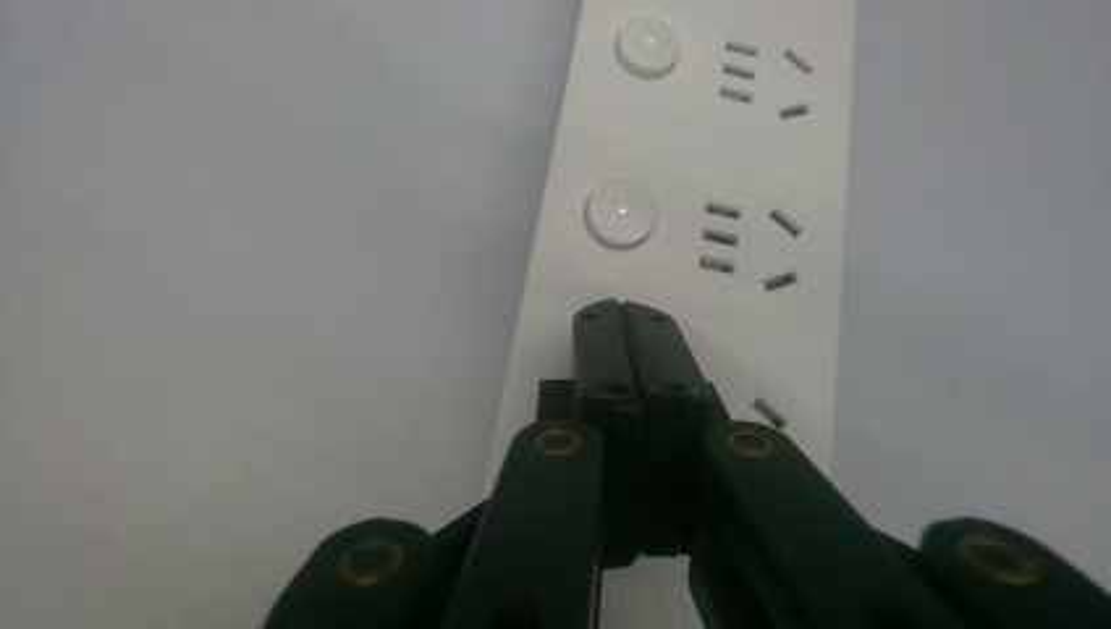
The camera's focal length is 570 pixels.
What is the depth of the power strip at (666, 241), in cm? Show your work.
Real size ≈ 7.1 cm
Opposite edges: (534, 234), (843, 251)
Size in the image = √((843 − 534)² + (251 − 234)²) = 309 px
Depth = focal length × real size ÷ size in the image = 570 × 7.1 ÷ 309 = 13.1 cm
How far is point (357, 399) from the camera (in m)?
0.13
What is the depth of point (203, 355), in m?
0.13
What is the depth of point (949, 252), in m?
0.17
